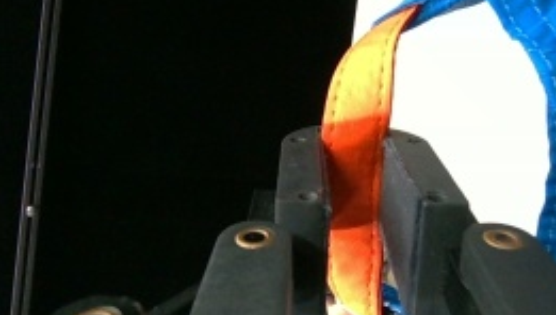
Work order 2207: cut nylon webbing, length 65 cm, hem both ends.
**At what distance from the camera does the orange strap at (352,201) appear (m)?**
0.109 m

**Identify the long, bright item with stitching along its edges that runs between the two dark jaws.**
It is an orange fabric strap.

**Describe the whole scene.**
A black gripper with brass-coloured joints reaches up from the bottom of the view, with an orange strap running between its fingers. Blue stitched fabric appears at the top and right around a bright white area. The left side is mostly black, apart from a thin upright rod or edge.

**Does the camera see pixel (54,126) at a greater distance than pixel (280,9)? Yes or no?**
no

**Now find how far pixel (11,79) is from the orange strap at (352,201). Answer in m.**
1.167 m

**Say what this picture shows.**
A dark robotic gripper has a stitched orange strap between its jaws, with blue fabric and a bright white area behind it.

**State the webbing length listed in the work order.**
65 cm

